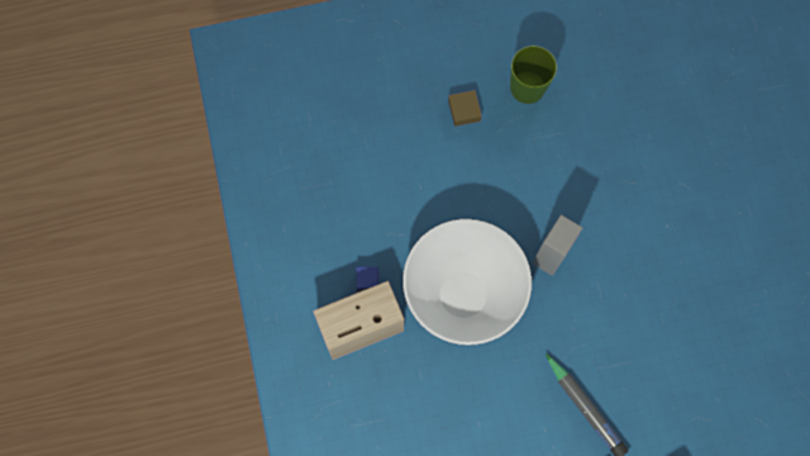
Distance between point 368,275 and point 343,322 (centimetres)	7.5
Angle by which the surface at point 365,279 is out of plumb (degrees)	90
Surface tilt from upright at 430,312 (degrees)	34
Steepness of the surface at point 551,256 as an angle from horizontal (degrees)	90
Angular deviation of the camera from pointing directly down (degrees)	16
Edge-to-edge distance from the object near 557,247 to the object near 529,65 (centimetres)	15.0
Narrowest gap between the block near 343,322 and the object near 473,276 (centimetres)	1.0
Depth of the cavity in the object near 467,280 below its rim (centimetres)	6.3
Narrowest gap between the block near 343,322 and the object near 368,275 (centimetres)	0.6
